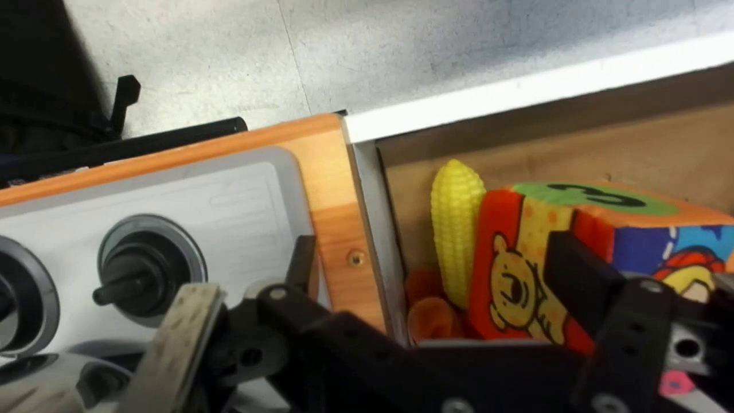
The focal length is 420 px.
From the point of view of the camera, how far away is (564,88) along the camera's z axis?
0.187 metres

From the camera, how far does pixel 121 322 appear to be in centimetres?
19.3

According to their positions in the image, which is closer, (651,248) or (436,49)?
(651,248)

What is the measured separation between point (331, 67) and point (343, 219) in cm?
58.8

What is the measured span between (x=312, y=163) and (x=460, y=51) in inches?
22.61

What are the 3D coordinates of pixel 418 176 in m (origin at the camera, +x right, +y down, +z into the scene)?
(0.032, -0.019, 0.258)

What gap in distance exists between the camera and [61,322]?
201 millimetres

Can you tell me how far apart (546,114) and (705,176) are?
9.2 centimetres

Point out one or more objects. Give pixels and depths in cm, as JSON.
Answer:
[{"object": "toy corn", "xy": [457, 229], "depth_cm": 23.1}]

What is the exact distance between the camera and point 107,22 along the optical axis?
773 mm

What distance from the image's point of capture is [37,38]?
0.720m

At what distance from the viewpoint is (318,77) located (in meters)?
0.724

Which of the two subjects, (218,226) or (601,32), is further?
(601,32)

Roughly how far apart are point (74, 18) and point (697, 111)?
96.1cm

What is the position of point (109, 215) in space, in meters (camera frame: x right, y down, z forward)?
(-0.113, 0.004, 0.185)

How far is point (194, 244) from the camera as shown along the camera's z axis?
18.0 centimetres

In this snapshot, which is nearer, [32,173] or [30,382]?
[30,382]

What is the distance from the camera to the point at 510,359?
9.0 centimetres
